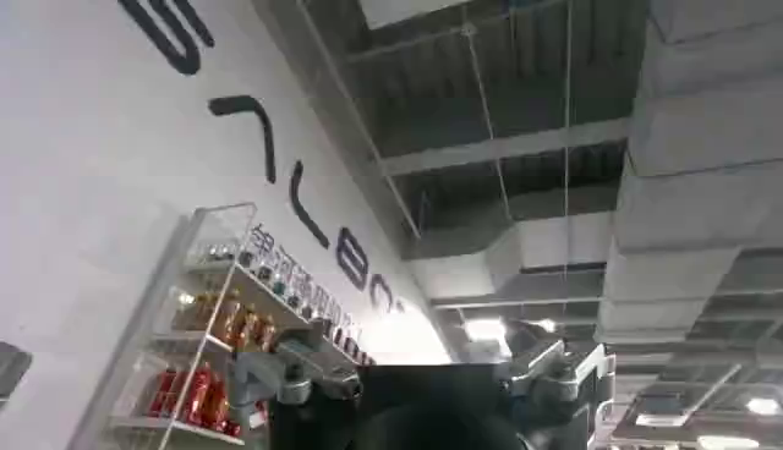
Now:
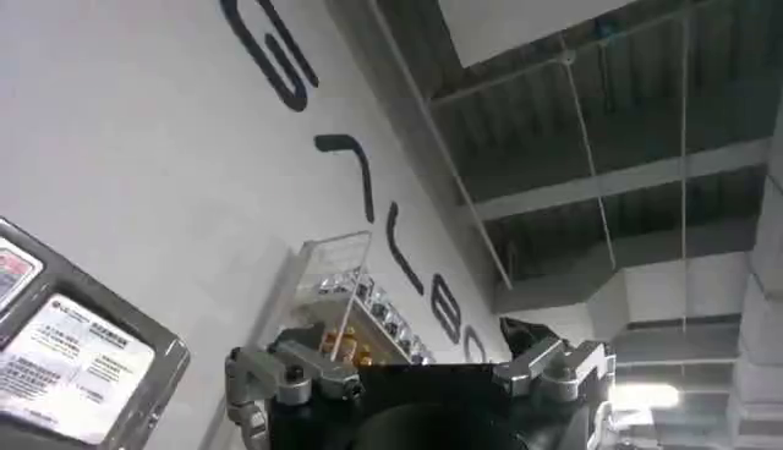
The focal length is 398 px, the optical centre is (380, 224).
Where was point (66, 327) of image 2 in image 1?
out of view
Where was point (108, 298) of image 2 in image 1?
out of view
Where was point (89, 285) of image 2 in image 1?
out of view
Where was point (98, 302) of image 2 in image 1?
out of view
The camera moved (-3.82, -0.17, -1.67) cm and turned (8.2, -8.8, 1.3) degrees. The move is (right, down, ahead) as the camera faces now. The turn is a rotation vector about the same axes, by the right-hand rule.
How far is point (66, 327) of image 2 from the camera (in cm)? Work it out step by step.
In image 1: out of view, so can't triangulate
Estimated depth ≈ 21.2 cm
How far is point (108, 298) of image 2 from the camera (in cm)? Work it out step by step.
In image 1: out of view, so can't triangulate
Estimated depth ≈ 23.0 cm
